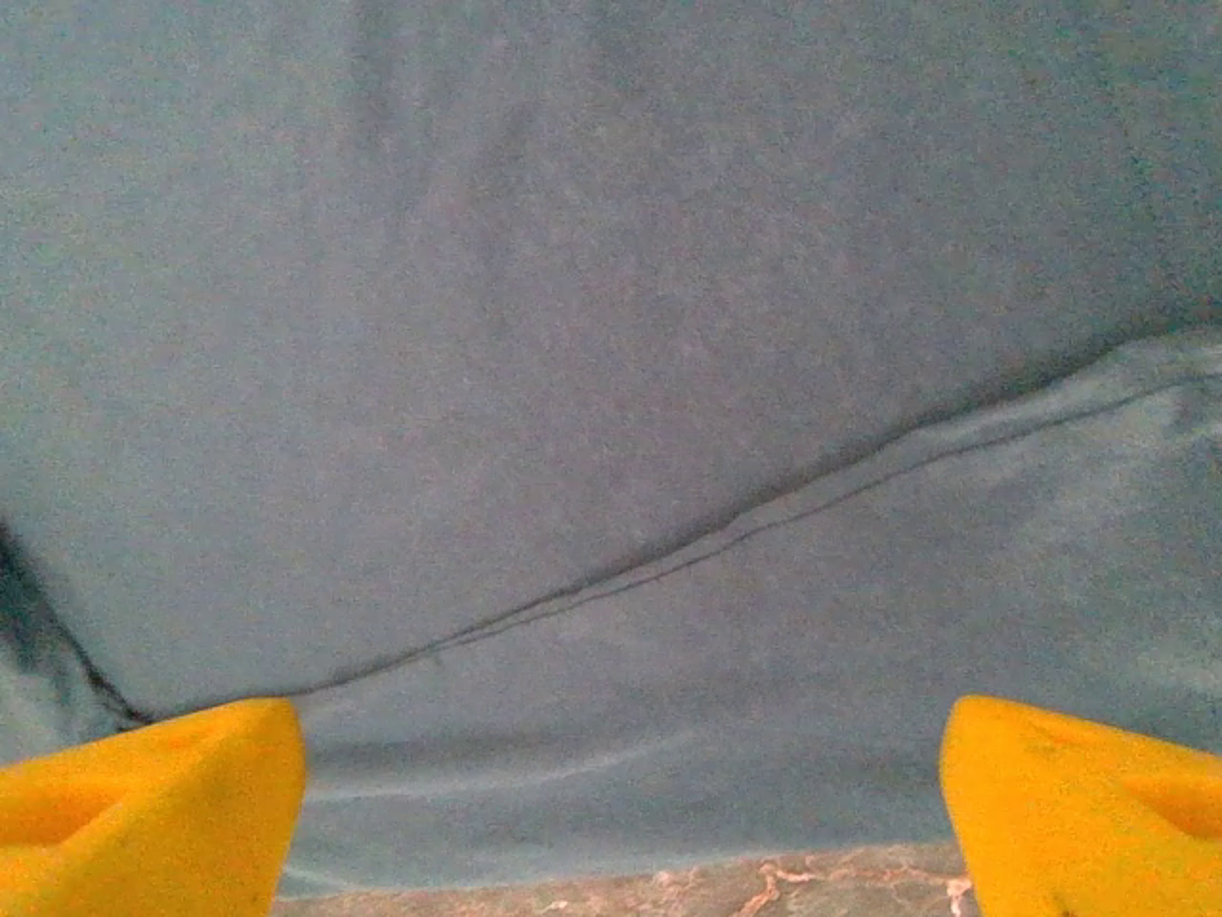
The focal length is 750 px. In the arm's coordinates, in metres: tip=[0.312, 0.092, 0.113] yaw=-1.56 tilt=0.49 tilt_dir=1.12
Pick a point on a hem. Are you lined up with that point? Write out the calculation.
Hem: pixel (768, 514)
Going straight down, the gripper lands at: (794, 512)
Error right in the image ≈ -0.006 m
Error up in the image ≈ -0.002 m
Image right, in the arm's axes = (cos(yaw), sin(yaw)) = (cos(-1.56), sin(-1.56)) = (0.011, -1.000)
Image up, in the arm's axes = (-sin(yaw), cos(yaw)) = (1.000, 0.011)
Move = error right × image right + error up × image up = -0.006 × (0.011, -1.000) + (-0.002) × (1.000, 0.011) = (-0.002, 0.006) m
New position = tip + move = (0.312, 0.092) + (-0.002, 0.006) = (0.310, 0.098) m
Distance to move = √((-0.002)² + 0.006²) = 0.006 m
Lined up (within 0.02 m)? 0.006 < 0.02, so yes
